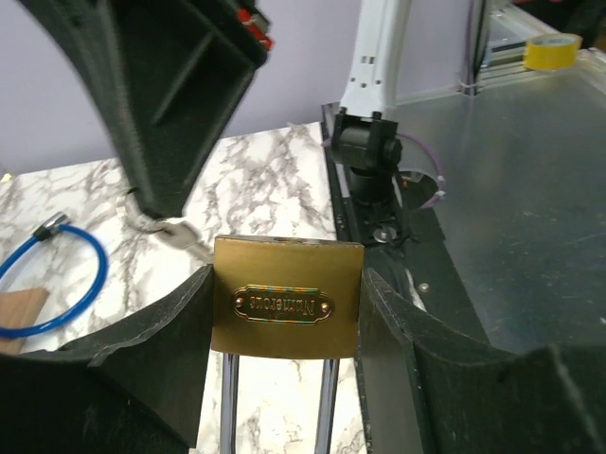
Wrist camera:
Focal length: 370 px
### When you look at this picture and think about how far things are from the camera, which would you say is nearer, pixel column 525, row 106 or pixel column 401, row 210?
Pixel column 401, row 210

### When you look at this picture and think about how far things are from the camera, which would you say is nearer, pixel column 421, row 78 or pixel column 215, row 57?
Pixel column 215, row 57

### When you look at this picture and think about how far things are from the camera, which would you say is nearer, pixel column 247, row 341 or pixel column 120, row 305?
Pixel column 247, row 341

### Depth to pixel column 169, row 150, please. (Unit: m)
0.141 meters

